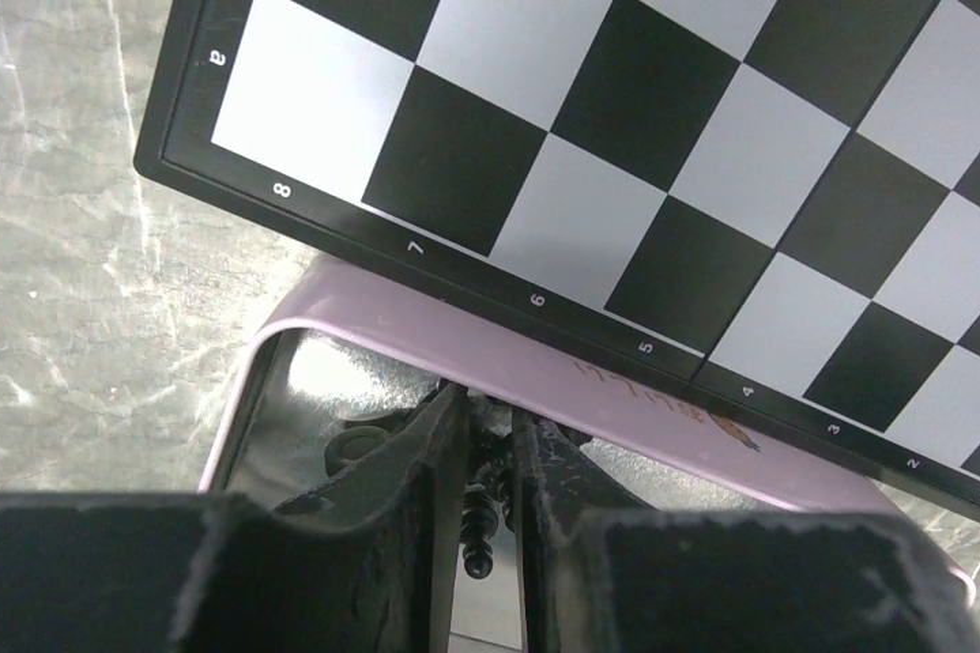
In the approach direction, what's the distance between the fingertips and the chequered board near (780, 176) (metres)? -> 0.035m
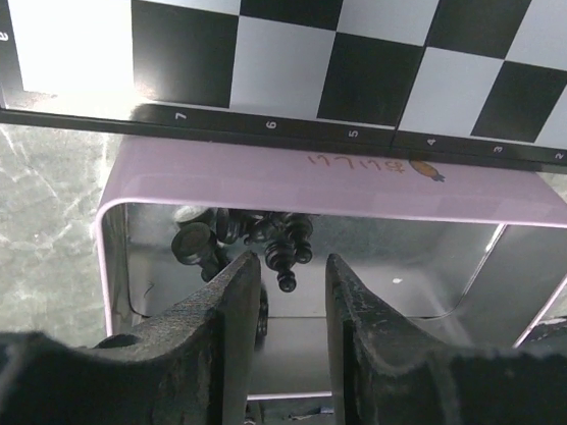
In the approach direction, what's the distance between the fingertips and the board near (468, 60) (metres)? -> 0.060m
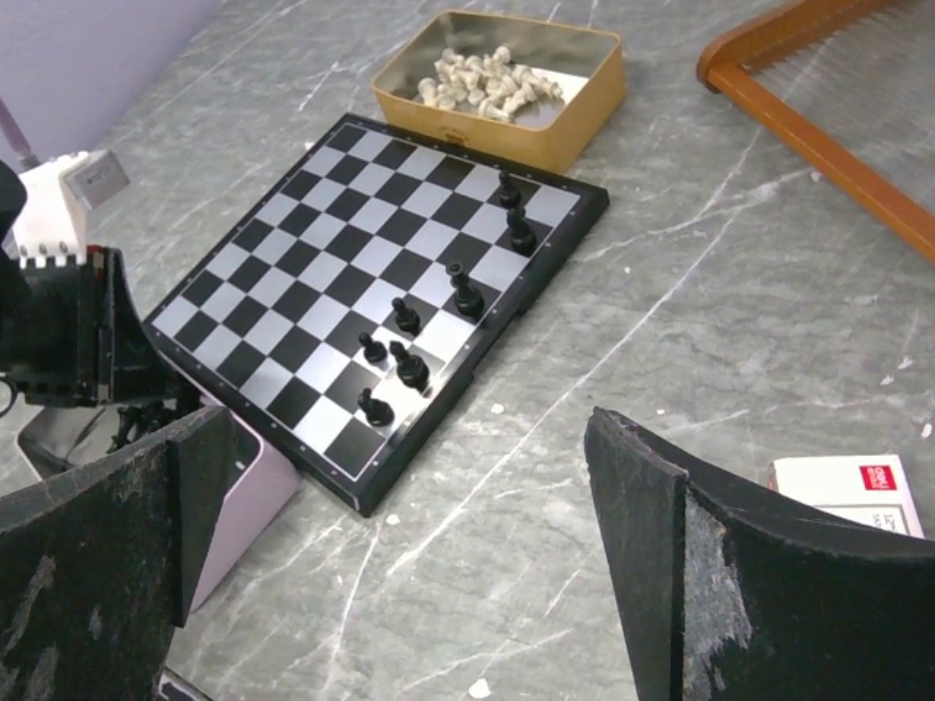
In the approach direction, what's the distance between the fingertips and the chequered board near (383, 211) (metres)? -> 0.332m
